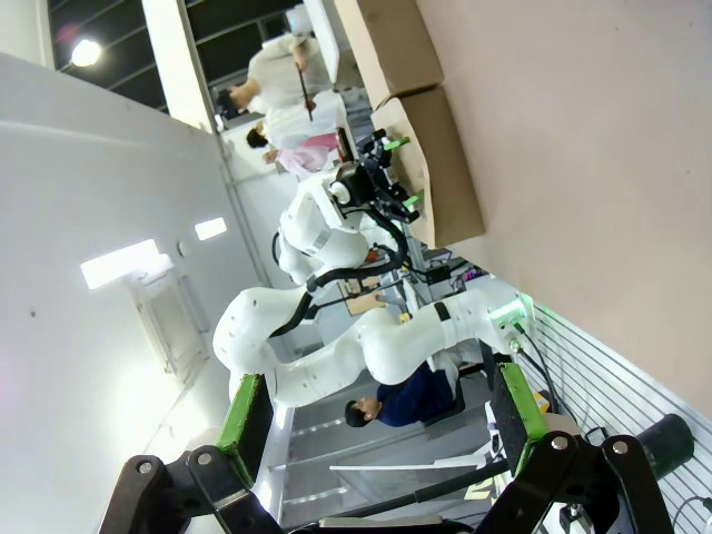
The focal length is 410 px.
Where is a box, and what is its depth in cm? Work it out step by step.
Pixel: (431, 164)
Endpoints: (405, 97), (454, 242)
Apparent span = sqrt((454 - 405)^2 + (242 - 97)^2) = 153 px
True span ≈ 23.4 cm
Depth = focal length * true span / apparent span = 410 * 23.4 / 153 = 62.7 cm
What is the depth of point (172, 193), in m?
3.802
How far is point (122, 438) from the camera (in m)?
1.953
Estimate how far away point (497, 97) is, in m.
0.413
